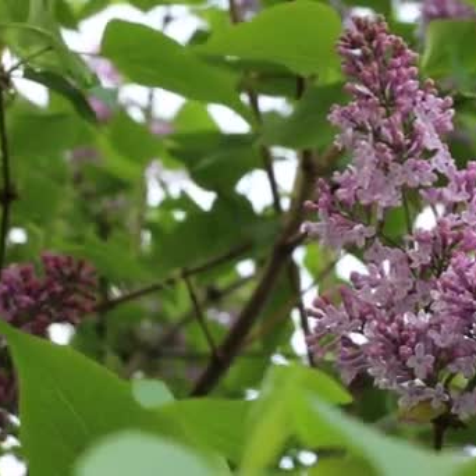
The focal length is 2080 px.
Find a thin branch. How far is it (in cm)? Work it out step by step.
Pixel: (265, 276)
Edges: (206, 393), (331, 148)
Span in pixels = √((331 - 206)² + (393 - 148)²) = 275 px
True span ≈ 13.5 cm
Depth = focal length · true span / span in pixels = 2080 · 13.5 / 275 = 102.1 cm
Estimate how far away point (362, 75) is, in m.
0.701
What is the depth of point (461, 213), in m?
0.703
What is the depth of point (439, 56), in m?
0.841
